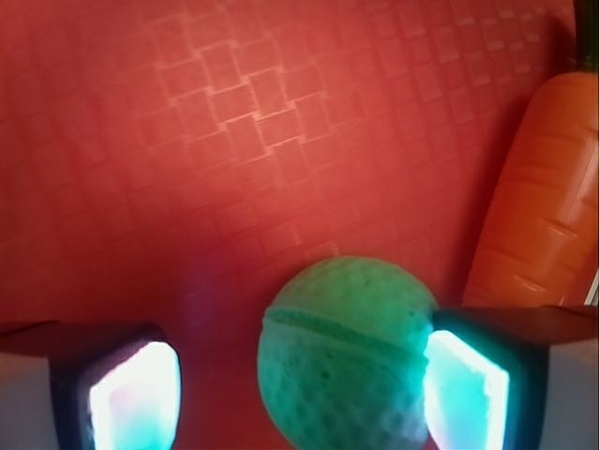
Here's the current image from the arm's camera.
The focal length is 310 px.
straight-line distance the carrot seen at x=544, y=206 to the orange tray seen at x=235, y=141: 2.9 inches
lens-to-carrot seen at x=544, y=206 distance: 2.6 inches
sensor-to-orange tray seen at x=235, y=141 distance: 2.9 inches
